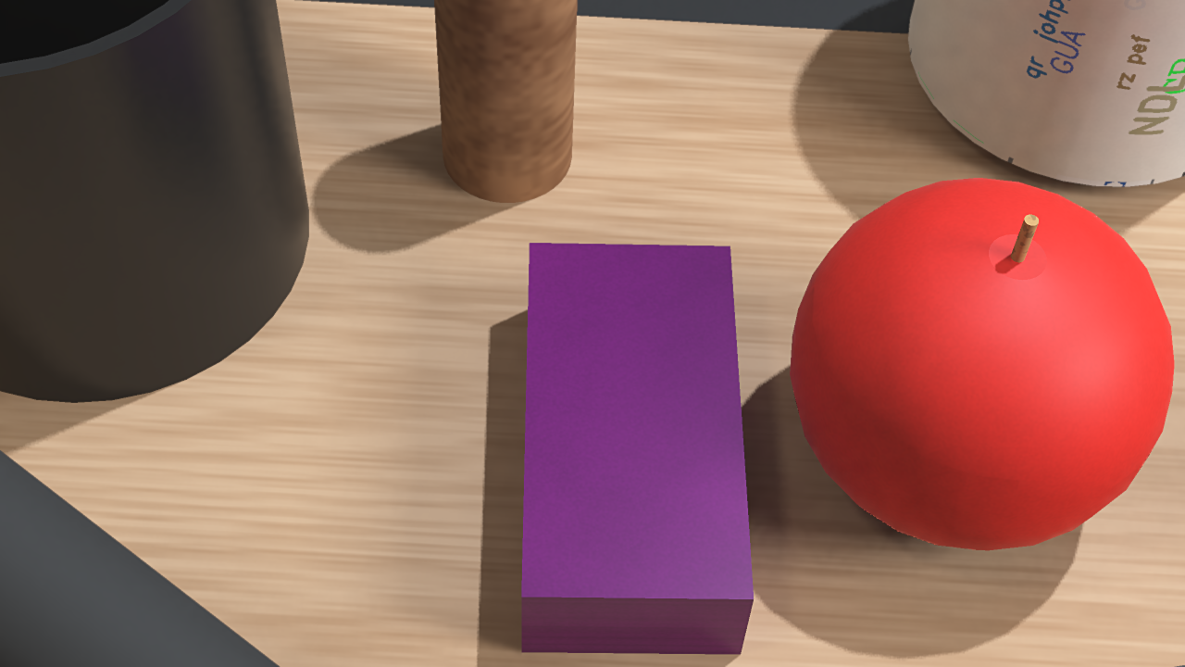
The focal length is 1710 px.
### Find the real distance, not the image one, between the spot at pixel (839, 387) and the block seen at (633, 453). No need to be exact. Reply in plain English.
Estimated: 4 cm.

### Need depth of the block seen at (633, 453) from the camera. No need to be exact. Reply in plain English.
Estimated at 33 cm.

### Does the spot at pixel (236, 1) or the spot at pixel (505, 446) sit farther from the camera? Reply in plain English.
the spot at pixel (505, 446)

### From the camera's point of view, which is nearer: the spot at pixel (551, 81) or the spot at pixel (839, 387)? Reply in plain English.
The spot at pixel (839, 387), it seems.

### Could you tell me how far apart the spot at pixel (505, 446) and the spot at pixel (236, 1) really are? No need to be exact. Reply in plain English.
That's roughly 11 cm.

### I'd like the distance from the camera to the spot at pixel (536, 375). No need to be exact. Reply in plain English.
Close to 34 cm.

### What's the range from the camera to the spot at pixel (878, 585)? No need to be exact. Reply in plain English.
The camera is 34 cm from the spot at pixel (878, 585).

